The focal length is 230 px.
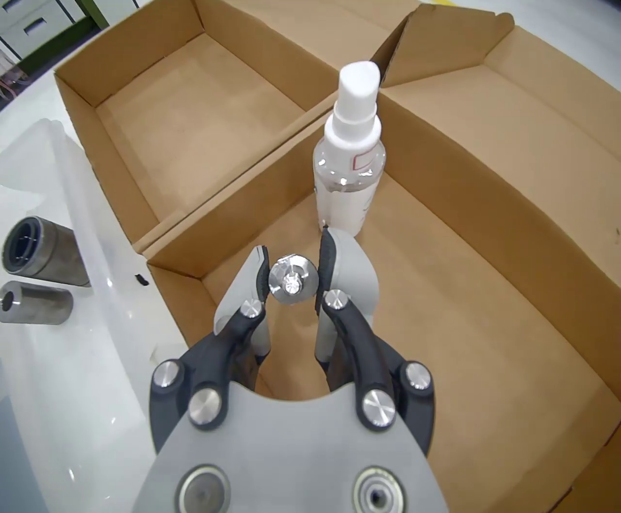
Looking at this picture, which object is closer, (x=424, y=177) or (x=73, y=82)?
(x=424, y=177)

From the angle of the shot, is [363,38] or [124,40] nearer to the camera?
[363,38]

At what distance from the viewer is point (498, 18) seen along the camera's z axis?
211 mm

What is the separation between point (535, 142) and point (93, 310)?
434mm

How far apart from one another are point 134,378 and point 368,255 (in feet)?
0.576

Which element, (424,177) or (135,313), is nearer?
(135,313)

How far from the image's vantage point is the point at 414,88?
0.181 m

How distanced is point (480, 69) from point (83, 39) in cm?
128.3

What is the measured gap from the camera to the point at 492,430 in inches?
5.97

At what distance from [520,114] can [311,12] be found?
0.887ft

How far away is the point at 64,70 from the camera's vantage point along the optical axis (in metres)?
0.267

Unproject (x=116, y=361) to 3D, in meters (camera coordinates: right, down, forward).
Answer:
(-0.173, 0.108, 0.212)

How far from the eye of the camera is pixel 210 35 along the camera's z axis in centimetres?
32.6

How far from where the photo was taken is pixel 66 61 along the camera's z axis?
26.2cm

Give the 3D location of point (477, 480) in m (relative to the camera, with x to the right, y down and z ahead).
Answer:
(0.127, 0.164, 0.143)

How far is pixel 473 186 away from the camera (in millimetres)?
157

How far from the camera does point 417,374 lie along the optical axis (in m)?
0.069

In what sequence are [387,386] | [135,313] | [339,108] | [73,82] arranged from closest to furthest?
[387,386], [339,108], [135,313], [73,82]

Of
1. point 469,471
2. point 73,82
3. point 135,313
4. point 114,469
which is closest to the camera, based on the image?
point 135,313

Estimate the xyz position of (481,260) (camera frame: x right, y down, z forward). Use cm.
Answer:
(15.3, 1.1, 18.7)

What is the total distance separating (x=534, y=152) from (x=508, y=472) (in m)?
0.236

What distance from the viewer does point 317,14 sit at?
274 mm

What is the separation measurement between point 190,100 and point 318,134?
0.726 feet
